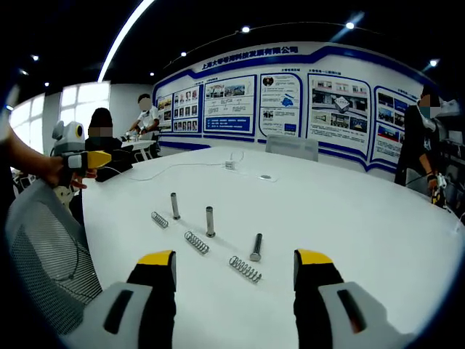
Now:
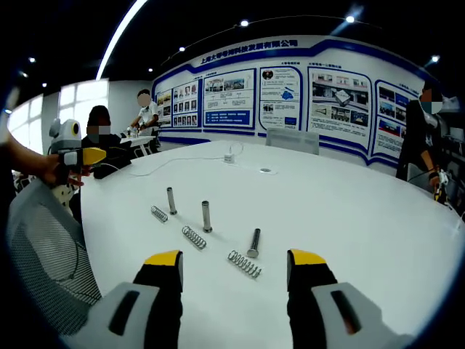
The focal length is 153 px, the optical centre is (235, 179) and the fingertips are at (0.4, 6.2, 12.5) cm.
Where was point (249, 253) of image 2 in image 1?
[252, 257]
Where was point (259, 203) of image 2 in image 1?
[261, 209]
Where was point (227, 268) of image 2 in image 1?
[228, 273]
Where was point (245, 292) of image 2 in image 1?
[246, 297]
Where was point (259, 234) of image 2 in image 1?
[260, 239]
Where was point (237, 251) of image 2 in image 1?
[238, 256]
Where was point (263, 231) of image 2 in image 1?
[264, 236]
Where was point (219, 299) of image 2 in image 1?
[221, 303]
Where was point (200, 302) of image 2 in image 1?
[202, 306]
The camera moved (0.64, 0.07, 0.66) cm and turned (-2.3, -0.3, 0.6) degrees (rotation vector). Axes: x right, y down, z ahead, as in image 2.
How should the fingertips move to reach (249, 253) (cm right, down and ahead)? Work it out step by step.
Match in image 1: (252, 257)
Lens distortion: small
Corrected for the turn = (252, 257) rotated by (2.3, 0.3, -0.6) degrees = (253, 249)
Parallax in x = 253 - 249 = 4 px, too small to triangulate
Estimated depth ≈ 20.3 cm
Right of the camera ≈ 2.1 cm
Down from the camera ≈ 10.7 cm
Offset = (right, down, depth) - fingertips = (2.1, 10.7, 20.3) - (0.4, 6.2, 12.5) = (1.7, 4.5, 7.8) cm
Between the fingers? no
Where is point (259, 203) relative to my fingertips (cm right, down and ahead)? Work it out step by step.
Match in image 1: (261, 209)
Lens distortion: small
Corrected for the turn = (261, 209) rotated by (2.3, 0.3, -0.6) degrees = (262, 202)
Parallax in x = 262 - 259 = 3 px, too small to triangulate
Estimated depth ≈ 35.5 cm
Right of the camera ≈ 5.8 cm
Down from the camera ≈ 5.5 cm
Offset = (right, down, depth) - fingertips = (5.8, 5.5, 35.5) - (0.4, 6.2, 12.5) = (5.4, -0.7, 23.0) cm
Between the fingers? no
